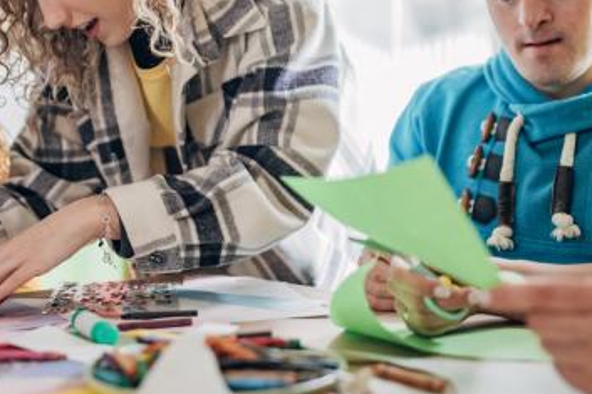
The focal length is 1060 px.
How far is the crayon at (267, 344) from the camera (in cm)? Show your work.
Endpoints: (239, 339), (302, 345)
Physical span ≈ 4.8 cm
Span in the image = sqrt((302 - 239)^2 + (345 - 339)^2) = 63 px
Distance from the camera = focal length * physical span / span in the image = 1060 * 4.8 / 63 = 80.8 cm
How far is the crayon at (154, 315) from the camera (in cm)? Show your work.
Endpoints: (120, 316), (197, 313)
Physical span ≈ 7.5 cm
Span in the image = sqrt((197 - 120)^2 + (316 - 313)^2) = 77 px
Distance from the camera = focal length * physical span / span in the image = 1060 * 7.5 / 77 = 103.2 cm
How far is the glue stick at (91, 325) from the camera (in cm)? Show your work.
Endpoints: (70, 317), (119, 340)
Physical span ≈ 4.6 cm
Span in the image = sqrt((119 - 70)^2 + (340 - 317)^2) = 54 px
Distance from the camera = focal length * physical span / span in the image = 1060 * 4.6 / 54 = 90.3 cm
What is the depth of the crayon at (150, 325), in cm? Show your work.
Endpoints: (117, 326), (192, 322)
Physical span ≈ 7.0 cm
Span in the image = sqrt((192 - 117)^2 + (326 - 322)^2) = 75 px
Distance from the camera = focal length * physical span / span in the image = 1060 * 7.0 / 75 = 98.9 cm
